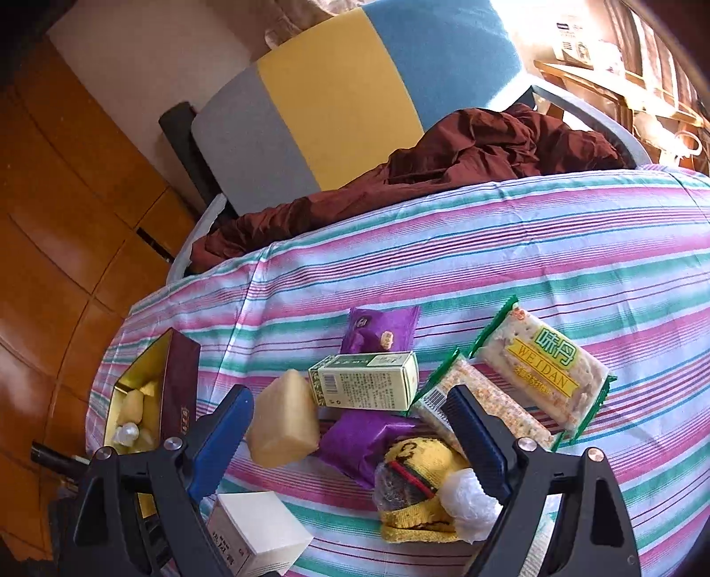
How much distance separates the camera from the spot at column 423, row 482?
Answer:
12.0 centimetres
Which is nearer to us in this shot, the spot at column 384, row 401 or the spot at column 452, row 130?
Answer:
The spot at column 384, row 401
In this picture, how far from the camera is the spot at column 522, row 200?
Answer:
24.6 centimetres
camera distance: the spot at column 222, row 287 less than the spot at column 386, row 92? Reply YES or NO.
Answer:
YES
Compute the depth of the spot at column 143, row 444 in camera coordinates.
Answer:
32.2 centimetres
